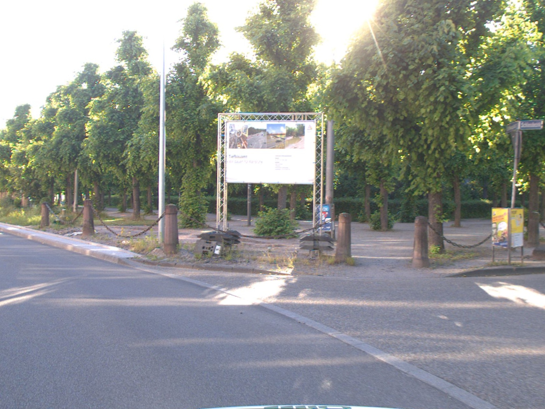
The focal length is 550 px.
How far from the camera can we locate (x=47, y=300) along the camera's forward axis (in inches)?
344

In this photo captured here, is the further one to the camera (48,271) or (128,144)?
(128,144)

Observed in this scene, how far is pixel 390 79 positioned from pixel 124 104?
68.4 ft

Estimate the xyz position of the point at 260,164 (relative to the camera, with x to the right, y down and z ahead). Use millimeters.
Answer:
(-302, -995, 14235)

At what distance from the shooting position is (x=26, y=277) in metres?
11.2

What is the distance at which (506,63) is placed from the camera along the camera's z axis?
42.7ft

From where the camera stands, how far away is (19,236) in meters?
22.6

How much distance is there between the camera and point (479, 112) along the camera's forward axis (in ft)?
45.9

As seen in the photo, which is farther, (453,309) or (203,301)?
(203,301)

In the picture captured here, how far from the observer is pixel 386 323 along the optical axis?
6914 mm

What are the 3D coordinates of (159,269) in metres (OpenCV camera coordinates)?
(-2.48, 1.37, 12.16)

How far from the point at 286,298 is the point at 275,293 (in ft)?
1.58

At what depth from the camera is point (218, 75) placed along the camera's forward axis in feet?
65.3

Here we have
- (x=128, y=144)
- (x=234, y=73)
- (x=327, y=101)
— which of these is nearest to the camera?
(x=327, y=101)

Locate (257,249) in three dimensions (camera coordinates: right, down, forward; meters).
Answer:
(-0.44, 1.21, 15.57)

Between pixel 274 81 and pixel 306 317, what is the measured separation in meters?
12.9

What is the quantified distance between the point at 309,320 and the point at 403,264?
6.75 m

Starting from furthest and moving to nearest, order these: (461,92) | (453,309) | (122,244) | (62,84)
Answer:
(62,84) > (122,244) > (461,92) > (453,309)

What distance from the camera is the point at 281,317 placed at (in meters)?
7.36

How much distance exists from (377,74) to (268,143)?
318 cm

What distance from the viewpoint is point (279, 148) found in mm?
14149

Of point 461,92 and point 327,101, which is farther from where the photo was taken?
point 327,101

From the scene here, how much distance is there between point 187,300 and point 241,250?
21.0ft
